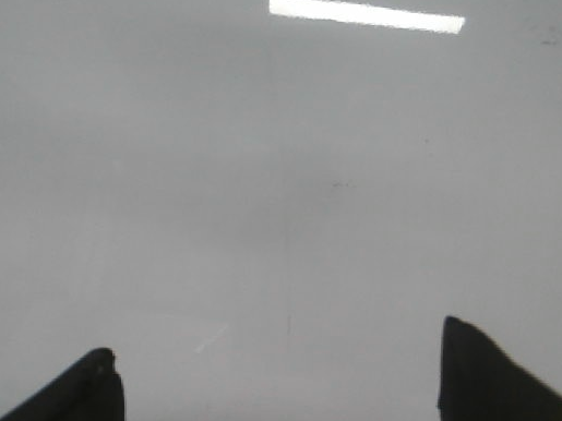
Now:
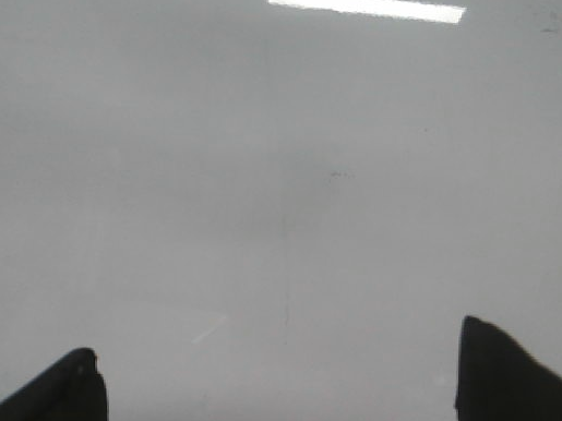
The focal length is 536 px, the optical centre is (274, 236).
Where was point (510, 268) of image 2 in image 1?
[511, 277]
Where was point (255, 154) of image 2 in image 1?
[257, 163]
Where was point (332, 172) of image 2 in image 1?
[333, 181]
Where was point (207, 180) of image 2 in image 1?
[209, 189]
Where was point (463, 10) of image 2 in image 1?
[463, 20]
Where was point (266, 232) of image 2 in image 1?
[268, 241]
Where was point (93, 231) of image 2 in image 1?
[94, 240]
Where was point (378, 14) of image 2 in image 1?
[379, 25]
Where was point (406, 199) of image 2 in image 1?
[407, 207]
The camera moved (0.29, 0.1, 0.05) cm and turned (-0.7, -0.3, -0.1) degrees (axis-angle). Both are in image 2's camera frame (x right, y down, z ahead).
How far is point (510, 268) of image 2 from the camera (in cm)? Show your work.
In image 1: (511, 277)
Lens distortion: small
With the camera's turn undone = (511, 277) rotated by (0.7, 0.3, 0.1) degrees = (514, 271)
Parallax in x = 514 - 510 = 4 px, too small to triangulate
Depth by eye: about 32.3 cm
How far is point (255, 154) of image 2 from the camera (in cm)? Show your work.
In image 1: (257, 163)
Lens distortion: small
With the camera's turn undone = (257, 163) rotated by (0.7, 0.3, 0.1) degrees = (260, 156)
Parallax in x = 260 - 255 = 5 px, too small to triangulate
Depth by eye: about 31.0 cm
